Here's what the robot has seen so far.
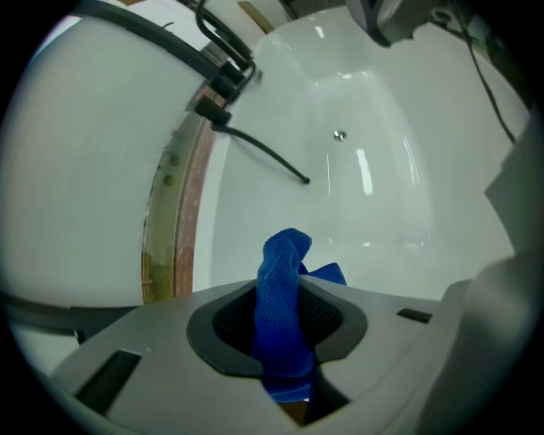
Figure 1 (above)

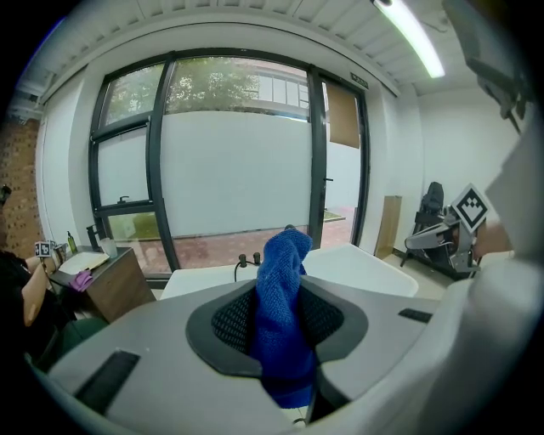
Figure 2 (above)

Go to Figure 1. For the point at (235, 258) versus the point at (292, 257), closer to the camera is the point at (292, 257).
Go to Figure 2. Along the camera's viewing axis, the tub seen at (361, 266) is 82 centimeters out.
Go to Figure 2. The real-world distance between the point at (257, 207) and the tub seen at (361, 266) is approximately 107 centimeters.
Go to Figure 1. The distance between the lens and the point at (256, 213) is 29 centimeters.
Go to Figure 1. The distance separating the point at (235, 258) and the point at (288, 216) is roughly 20 centimeters.
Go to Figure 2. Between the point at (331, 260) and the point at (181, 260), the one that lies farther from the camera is the point at (181, 260).
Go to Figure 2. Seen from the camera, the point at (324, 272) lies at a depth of 83 centimeters.
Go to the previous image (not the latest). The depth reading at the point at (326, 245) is 48 centimeters.
